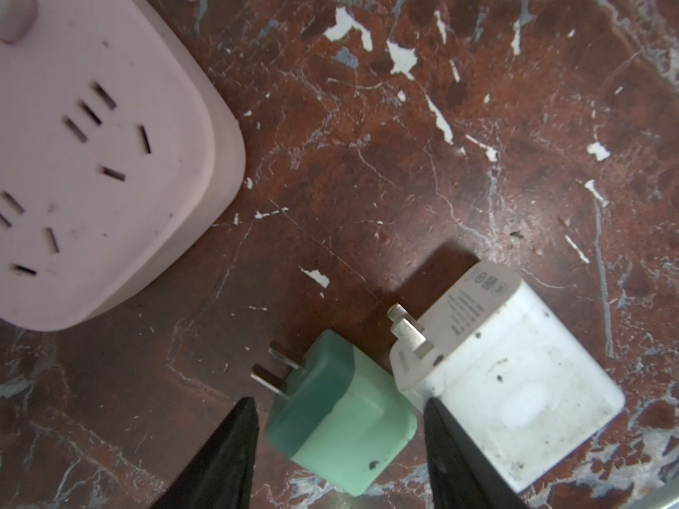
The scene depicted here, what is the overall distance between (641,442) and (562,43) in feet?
0.55

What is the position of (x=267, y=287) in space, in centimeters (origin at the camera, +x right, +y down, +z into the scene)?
(-3.0, 1.3, 12.1)

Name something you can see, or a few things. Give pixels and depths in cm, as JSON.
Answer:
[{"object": "green two-pin plug", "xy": [339, 414], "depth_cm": 10.3}, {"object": "pink power strip", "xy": [70, 154], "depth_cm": 8.3}, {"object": "white charger", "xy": [507, 387], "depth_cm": 9.3}]

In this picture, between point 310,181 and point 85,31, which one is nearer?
point 85,31

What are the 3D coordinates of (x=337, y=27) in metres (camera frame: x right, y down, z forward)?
(-0.001, -0.076, 0.102)

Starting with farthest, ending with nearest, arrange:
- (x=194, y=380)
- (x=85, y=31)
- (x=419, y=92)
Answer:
(x=194, y=380), (x=419, y=92), (x=85, y=31)

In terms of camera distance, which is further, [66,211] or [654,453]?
[654,453]

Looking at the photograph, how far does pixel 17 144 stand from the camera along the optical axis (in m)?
0.08

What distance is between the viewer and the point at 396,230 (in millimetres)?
116

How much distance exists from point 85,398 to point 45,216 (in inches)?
3.60

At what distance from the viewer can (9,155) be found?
83 millimetres

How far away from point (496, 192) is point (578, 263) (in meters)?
0.04

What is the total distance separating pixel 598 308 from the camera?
4.72 inches

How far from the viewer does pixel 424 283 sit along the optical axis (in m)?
0.12

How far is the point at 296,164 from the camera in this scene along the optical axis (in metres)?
0.11

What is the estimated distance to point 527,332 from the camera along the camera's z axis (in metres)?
0.09

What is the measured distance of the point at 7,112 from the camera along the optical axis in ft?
0.27

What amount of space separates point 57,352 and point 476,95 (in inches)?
7.97
